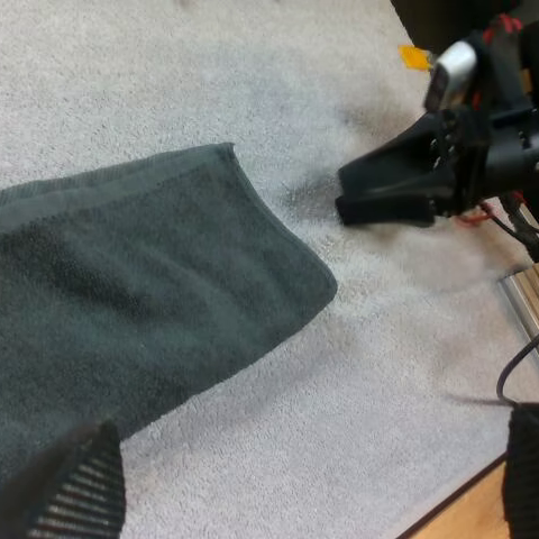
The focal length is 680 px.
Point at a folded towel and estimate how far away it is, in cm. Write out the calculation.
Pixel: (104, 304)
Edge pixels: (11, 188), (136, 432)
Apparent size = √((136 - 11)² + (432 - 188)²) = 274 px
Real size ≈ 15.3 cm
Depth = focal length × real size / apparent size = 680 × 15.3 / 274 = 38.0 cm
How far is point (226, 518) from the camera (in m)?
0.38
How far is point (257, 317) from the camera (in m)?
0.45
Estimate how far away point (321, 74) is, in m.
0.62
